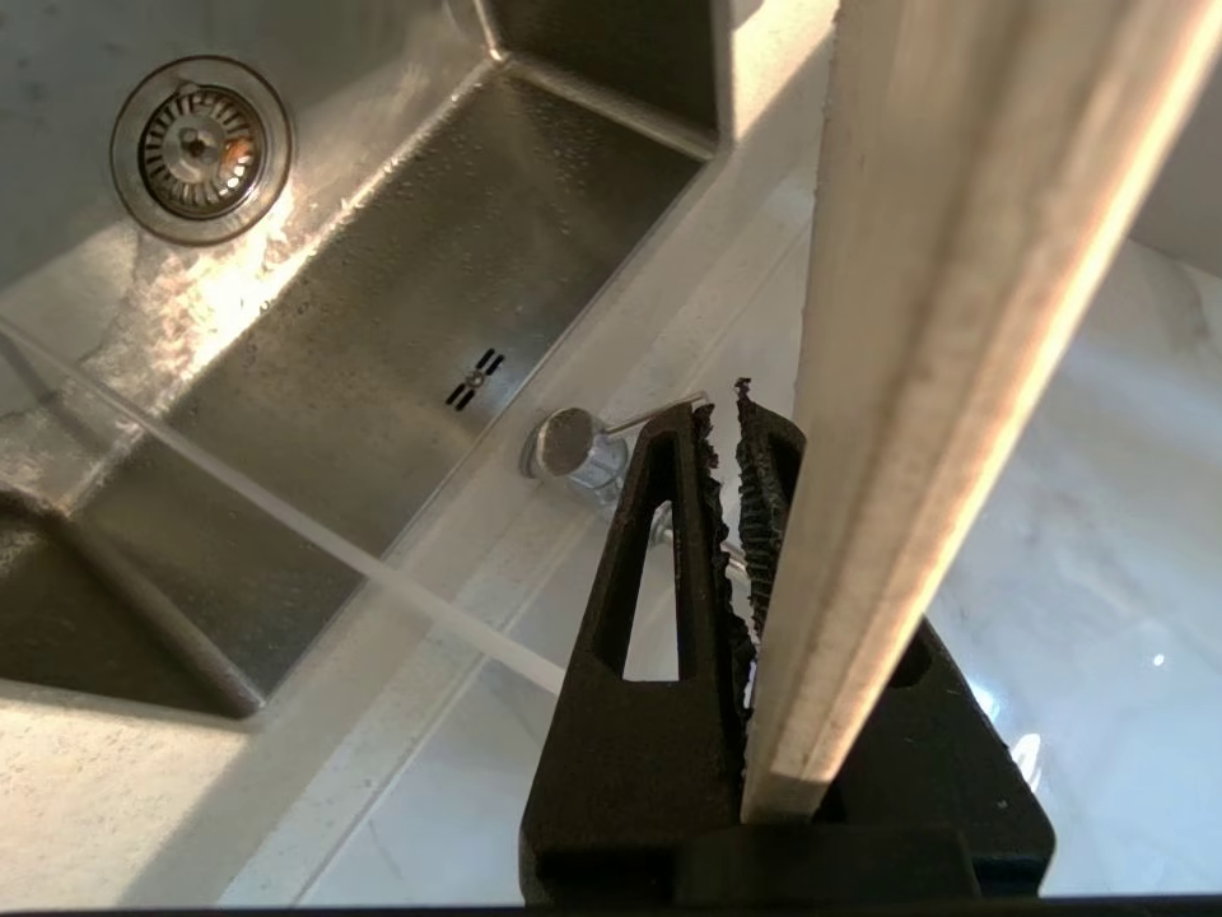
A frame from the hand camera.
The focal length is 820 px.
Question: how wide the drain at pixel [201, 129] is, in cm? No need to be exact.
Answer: Something like 11 centimeters.

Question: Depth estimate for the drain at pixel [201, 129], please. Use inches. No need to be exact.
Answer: Somewhere near 18 inches.

